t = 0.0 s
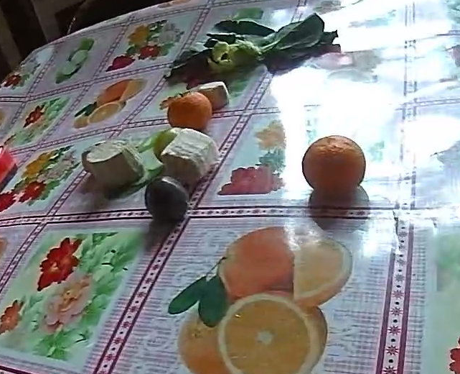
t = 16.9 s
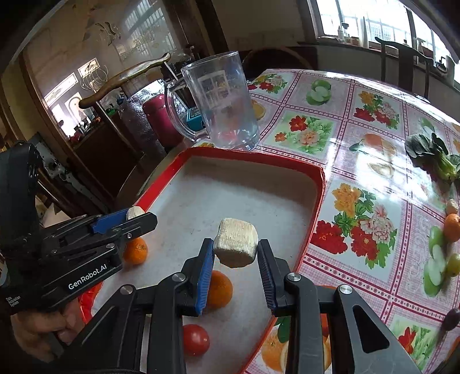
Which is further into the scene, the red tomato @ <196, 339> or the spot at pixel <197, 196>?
spot at pixel <197, 196>
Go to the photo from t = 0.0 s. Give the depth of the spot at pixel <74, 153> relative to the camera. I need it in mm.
394
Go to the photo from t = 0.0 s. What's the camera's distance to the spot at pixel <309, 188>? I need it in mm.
249
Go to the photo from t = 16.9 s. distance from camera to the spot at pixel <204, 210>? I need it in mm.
213
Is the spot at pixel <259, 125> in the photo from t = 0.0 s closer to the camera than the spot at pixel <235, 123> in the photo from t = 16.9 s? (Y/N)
N
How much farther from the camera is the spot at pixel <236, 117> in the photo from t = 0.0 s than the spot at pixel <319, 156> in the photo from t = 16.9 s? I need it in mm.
127
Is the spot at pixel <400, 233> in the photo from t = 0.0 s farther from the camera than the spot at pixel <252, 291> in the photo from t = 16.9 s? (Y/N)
Y
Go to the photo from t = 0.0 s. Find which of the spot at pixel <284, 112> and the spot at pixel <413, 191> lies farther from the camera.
spot at pixel <284, 112>
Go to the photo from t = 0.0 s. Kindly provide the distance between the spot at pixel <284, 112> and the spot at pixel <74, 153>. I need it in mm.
193
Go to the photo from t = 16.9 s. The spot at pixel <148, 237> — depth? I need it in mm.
210
